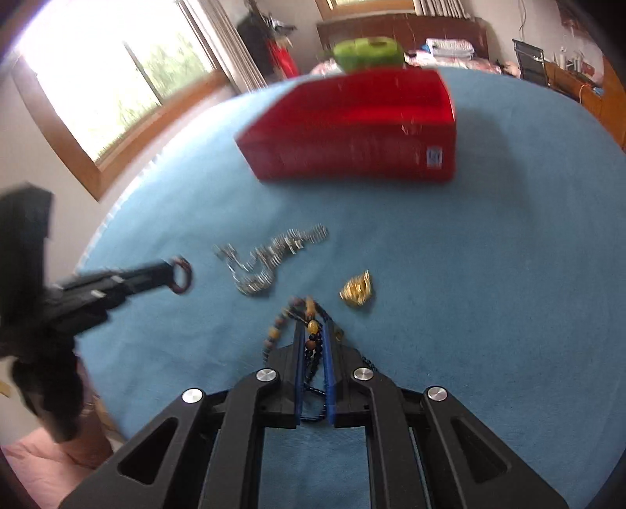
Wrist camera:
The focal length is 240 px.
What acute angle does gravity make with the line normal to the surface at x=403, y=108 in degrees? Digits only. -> 3
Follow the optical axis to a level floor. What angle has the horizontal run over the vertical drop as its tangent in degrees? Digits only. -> 39
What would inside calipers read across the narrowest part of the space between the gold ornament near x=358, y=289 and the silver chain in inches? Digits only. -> 2.0
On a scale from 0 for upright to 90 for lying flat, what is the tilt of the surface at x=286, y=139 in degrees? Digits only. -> 2
